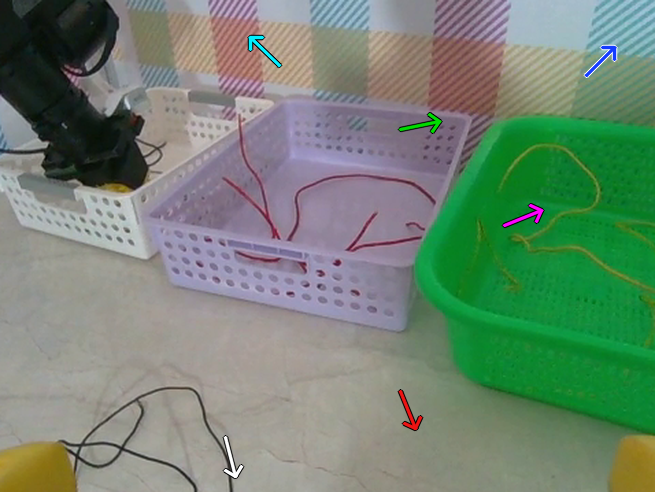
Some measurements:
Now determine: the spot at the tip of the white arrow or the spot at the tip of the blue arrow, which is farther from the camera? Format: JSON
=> {"estimate": "spot at the tip of the blue arrow"}
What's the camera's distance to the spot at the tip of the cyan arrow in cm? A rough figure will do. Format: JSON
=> {"estimate_cm": 80}
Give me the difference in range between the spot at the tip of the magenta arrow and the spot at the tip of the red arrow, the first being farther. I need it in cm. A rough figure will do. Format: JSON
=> {"estimate_cm": 24}
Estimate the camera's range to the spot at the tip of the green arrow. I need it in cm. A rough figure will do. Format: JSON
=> {"estimate_cm": 67}
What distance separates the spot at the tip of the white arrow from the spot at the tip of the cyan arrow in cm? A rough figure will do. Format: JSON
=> {"estimate_cm": 64}
